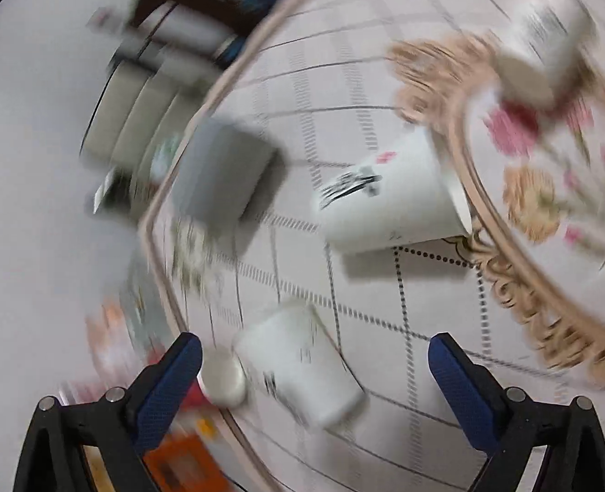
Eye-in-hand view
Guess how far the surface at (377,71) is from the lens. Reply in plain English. 215 mm or so.
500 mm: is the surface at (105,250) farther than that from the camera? Yes
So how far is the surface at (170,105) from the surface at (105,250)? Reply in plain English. approx 613 mm
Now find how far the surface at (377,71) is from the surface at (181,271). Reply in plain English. ~343 mm
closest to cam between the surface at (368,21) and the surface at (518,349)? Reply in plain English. Going with the surface at (518,349).
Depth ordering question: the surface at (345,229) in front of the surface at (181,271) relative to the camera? Yes
